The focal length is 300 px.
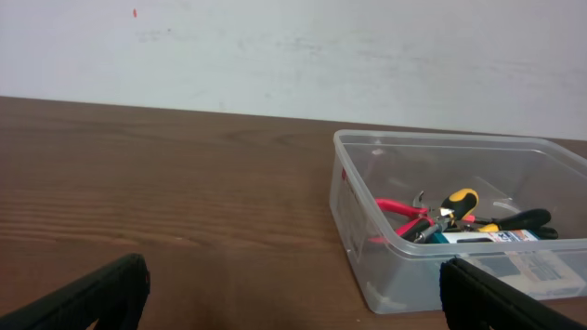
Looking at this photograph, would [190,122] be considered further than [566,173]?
Yes

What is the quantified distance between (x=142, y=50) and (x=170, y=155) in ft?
0.738

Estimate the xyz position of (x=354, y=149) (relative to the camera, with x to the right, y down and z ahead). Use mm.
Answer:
(72, -19, 358)

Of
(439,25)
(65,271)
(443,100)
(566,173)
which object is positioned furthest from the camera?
(443,100)

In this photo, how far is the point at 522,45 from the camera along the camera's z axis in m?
0.583

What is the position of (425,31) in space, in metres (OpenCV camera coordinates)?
(0.245, -0.247, 0.553)

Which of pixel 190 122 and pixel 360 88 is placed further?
pixel 360 88

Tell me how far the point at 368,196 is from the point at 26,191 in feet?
1.266

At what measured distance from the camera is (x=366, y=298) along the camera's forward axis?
27.5 centimetres

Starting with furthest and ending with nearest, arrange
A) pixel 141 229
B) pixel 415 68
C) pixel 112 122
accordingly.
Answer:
pixel 415 68 > pixel 112 122 > pixel 141 229

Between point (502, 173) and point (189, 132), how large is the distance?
498 millimetres

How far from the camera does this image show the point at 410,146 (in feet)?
1.243

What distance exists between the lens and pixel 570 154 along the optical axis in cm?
37.3

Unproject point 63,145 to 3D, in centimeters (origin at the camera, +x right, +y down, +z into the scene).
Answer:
(-33.7, -2.9, 44.0)

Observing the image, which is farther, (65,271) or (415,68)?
(415,68)

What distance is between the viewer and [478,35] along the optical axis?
56.6 centimetres

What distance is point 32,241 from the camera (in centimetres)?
29.1

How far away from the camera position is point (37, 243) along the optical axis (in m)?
0.290

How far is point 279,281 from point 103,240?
0.596 ft

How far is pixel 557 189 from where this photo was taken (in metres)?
0.380

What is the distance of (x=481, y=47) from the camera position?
1.902 ft

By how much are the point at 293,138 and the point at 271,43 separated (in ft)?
0.581

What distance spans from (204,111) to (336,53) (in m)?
0.279
